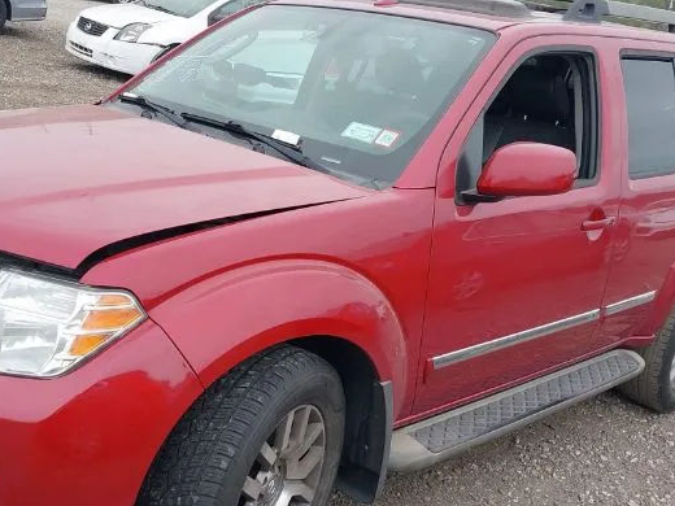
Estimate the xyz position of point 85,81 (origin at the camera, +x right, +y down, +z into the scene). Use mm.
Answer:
(-3174, -2161, 11202)

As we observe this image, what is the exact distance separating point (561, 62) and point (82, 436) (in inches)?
100

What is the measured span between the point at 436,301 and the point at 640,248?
1.39 metres

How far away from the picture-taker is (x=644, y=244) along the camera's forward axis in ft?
13.1

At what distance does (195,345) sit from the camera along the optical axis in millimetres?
2204

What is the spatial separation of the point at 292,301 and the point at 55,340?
0.64 meters

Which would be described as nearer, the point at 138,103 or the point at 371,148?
the point at 371,148

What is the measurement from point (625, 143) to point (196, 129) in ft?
5.87

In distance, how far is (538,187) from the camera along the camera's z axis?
297 centimetres

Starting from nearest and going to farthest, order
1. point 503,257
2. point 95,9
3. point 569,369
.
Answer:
point 503,257, point 569,369, point 95,9

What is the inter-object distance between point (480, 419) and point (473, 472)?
564 millimetres

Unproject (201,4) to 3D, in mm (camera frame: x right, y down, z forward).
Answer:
(-1875, -3424, 12422)

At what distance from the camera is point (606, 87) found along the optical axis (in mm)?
3757

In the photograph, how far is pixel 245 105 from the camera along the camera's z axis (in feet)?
11.0

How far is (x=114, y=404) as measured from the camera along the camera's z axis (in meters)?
2.09

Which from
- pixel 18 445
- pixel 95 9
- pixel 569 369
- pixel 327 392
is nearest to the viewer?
pixel 18 445

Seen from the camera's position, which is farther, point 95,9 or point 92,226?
point 95,9

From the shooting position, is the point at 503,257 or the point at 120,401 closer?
the point at 120,401

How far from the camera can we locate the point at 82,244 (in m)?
2.15

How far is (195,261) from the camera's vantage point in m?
2.27

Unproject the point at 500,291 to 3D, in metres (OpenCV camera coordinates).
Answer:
(0.58, 0.14, 3.25)

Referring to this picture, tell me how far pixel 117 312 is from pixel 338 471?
1.15m

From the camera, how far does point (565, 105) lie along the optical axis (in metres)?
3.81
